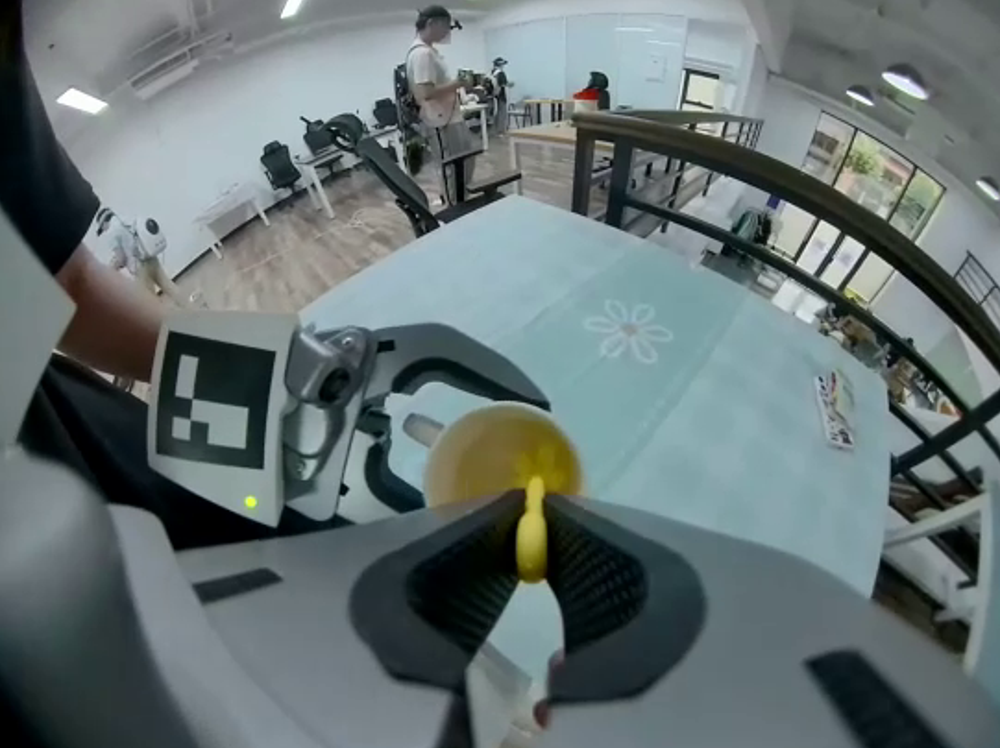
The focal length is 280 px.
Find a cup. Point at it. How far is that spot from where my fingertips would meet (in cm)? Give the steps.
Where the fingertips would meet: pixel (523, 489), depth ≈ 10.7 cm
Cup: pixel (490, 451), depth ≈ 14.7 cm
Ahead = object depth - fingertip depth = 14.7 - 10.7 = 4.0 cm
Right of the fingertips ≈ -2.1 cm
Down from the fingertips ≈ -0.2 cm
Straight-line distance = sqrt(ahead^2 + right^2 + down^2) = sqrt(4.0^2 + (-2.1)^2 + (-0.2)^2) = 4.5 cm
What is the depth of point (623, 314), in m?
0.51
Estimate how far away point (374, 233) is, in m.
2.40
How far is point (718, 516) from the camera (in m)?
0.30
